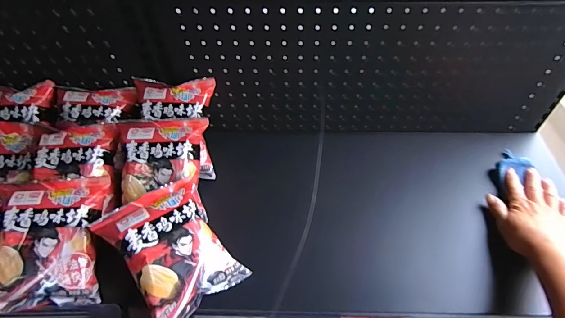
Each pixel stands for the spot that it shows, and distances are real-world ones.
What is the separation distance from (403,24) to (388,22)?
0.023m

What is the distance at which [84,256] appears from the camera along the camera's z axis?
0.459 metres

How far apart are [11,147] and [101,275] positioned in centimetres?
27.6

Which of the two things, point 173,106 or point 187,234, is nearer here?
point 187,234

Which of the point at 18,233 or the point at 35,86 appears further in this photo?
the point at 35,86

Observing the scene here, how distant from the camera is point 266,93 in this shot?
0.608 meters

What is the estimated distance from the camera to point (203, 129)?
0.542 meters

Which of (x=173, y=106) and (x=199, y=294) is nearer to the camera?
(x=199, y=294)

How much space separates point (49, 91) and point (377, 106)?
22.58 inches

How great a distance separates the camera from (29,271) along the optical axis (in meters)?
0.446

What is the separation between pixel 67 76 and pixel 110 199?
23.8cm

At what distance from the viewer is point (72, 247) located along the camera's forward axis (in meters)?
0.454

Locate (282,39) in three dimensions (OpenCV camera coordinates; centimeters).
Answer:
(0.0, -18.1, 52.7)

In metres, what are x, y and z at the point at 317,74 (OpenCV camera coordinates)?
(0.059, -0.141, 0.569)

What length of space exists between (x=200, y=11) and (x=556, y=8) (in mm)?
502

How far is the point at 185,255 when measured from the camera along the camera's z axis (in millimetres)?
438

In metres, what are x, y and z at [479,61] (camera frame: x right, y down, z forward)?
(0.316, -0.156, 0.537)

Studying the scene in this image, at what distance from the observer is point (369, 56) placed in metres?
0.540

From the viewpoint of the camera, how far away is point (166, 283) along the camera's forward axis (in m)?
0.419

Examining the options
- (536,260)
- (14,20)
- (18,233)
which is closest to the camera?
(536,260)

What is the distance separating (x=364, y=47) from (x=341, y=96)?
0.326 ft

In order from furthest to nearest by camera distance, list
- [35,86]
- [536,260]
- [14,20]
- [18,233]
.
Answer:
[35,86] > [14,20] > [18,233] > [536,260]

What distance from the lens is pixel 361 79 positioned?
0.571 meters
